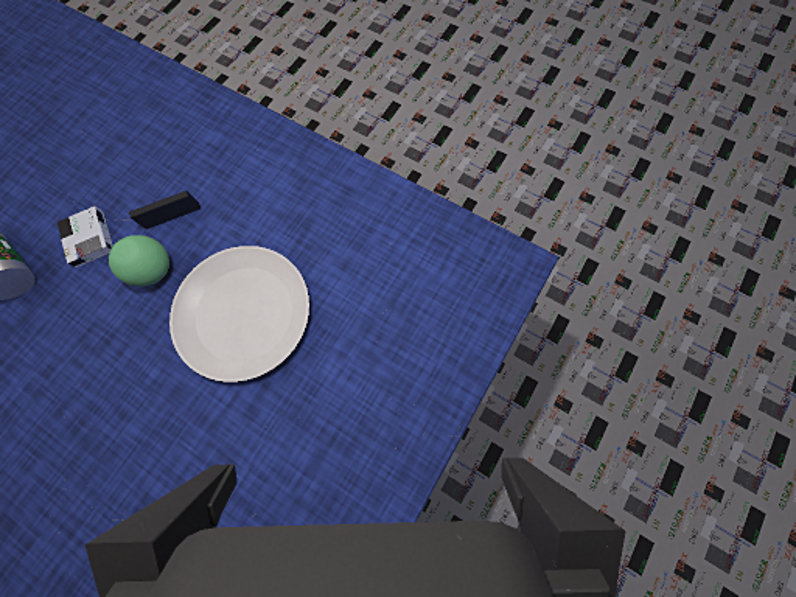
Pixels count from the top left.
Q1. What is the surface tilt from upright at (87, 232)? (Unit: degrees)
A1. 90

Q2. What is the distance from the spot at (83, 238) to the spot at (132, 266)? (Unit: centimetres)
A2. 11.5

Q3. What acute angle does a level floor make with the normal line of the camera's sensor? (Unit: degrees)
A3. 73

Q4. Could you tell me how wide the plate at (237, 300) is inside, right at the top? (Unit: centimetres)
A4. 15.0

